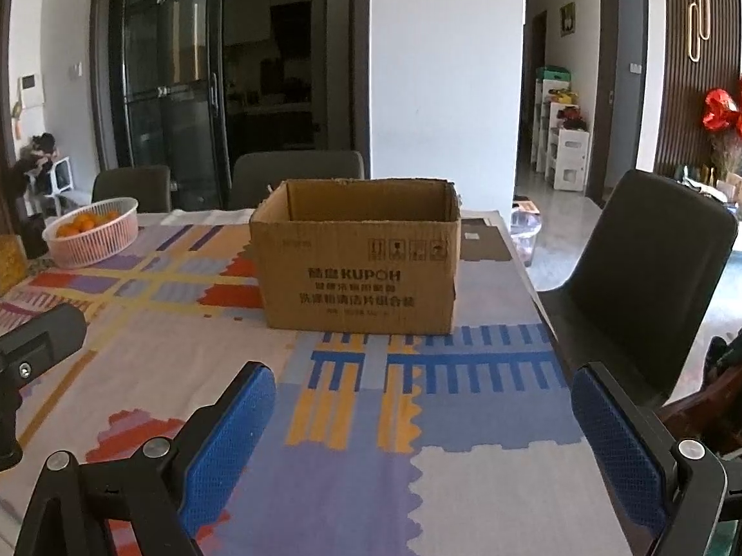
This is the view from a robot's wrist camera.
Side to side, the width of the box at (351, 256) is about 22.7 cm.
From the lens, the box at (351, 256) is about 41.9 cm away.
